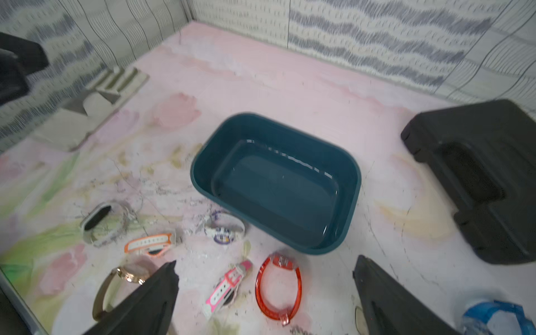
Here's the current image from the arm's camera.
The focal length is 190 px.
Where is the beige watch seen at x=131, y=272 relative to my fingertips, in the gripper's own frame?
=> 0.202 m left, 0.173 m down, 0.120 m forward
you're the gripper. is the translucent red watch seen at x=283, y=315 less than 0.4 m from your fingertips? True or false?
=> true
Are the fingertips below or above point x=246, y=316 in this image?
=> above
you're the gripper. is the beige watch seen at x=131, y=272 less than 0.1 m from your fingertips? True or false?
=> false
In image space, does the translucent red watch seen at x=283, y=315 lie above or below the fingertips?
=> below
